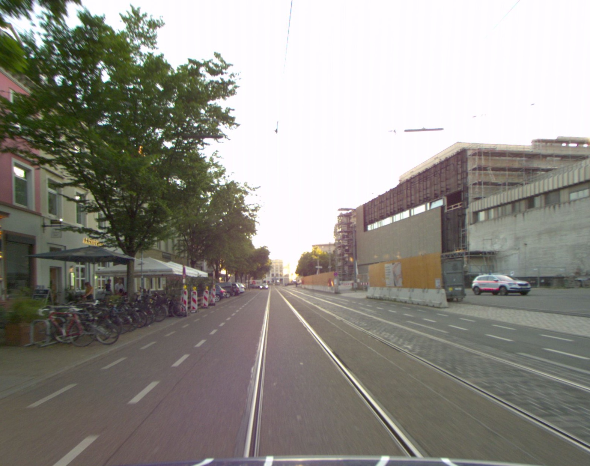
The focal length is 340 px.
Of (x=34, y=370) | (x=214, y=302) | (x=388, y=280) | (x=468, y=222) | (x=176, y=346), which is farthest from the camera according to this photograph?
(x=468, y=222)

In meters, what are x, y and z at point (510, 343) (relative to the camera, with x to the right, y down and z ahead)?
(5.51, 2.88, 8.91)

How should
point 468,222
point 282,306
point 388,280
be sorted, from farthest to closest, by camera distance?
point 468,222
point 388,280
point 282,306

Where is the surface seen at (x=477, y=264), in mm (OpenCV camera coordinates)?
(24051, 4545, 47295)

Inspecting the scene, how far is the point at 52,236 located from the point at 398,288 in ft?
70.3

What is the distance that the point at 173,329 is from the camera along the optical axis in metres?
12.2

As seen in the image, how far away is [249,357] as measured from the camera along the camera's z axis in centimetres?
722

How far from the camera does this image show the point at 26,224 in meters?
14.4

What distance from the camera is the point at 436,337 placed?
9.67 m

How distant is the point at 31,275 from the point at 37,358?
30.3 ft

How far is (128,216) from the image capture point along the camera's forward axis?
14.8 m

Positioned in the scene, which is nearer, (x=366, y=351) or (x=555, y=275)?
(x=366, y=351)

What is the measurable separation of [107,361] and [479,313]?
15.6 meters

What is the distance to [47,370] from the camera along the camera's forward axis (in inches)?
249

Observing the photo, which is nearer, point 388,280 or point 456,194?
point 388,280

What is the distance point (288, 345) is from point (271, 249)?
49847 mm

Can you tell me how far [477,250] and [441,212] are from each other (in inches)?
498

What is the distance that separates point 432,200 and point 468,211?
9.01 metres

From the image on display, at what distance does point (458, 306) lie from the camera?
19417 mm

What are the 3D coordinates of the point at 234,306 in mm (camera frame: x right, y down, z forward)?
(-4411, 5241, 23501)

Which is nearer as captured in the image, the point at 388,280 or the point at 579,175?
the point at 388,280

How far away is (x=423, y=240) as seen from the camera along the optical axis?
59.0 metres

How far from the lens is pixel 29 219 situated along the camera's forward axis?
48.0 ft
